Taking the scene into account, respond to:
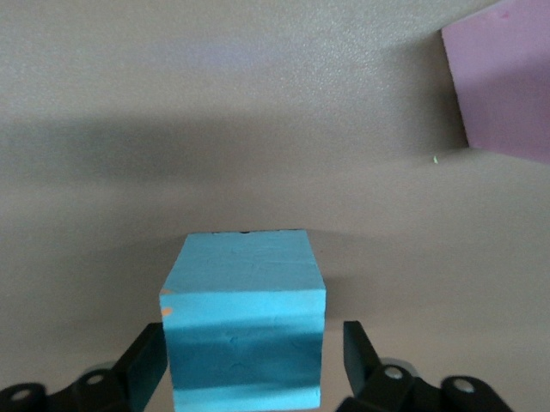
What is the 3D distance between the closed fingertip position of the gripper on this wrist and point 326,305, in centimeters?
4.9

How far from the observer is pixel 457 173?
17.1 centimetres

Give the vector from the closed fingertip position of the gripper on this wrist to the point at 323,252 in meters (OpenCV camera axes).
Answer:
(0.036, -0.035, 0.018)

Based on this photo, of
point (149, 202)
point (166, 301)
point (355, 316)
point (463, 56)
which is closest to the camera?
point (166, 301)

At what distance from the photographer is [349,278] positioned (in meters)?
0.187

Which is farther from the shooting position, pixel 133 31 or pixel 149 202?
pixel 149 202

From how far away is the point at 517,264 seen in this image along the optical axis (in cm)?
18.9

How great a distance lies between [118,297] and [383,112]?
6.73 inches

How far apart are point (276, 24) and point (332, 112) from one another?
0.046 meters

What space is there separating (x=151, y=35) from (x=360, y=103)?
0.099m

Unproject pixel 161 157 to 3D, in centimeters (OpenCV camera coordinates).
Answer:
(-5.6, -2.4, 16.1)

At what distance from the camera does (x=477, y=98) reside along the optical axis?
0.481ft

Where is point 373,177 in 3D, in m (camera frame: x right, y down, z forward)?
(0.049, -0.015, 0.170)

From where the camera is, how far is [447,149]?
0.548 feet

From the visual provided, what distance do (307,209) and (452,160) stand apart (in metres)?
0.078

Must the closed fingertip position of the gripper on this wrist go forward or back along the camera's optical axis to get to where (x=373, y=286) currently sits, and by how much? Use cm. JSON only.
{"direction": "forward", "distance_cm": 2.5}

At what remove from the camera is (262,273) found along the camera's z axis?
13.5cm

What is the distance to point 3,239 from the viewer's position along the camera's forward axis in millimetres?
170

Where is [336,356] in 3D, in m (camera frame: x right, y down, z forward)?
(0.037, 0.092, 0.203)

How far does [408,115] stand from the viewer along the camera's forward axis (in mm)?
161

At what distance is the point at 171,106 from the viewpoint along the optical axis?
0.155 meters

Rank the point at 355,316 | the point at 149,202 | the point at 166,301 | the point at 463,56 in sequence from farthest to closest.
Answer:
the point at 355,316 → the point at 149,202 → the point at 463,56 → the point at 166,301

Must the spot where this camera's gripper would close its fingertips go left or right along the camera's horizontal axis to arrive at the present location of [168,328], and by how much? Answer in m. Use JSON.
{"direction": "left", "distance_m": 0.030}

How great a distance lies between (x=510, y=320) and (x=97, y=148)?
252mm

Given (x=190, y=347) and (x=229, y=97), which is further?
(x=229, y=97)

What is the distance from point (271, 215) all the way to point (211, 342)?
0.070 metres

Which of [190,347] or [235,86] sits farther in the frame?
[235,86]
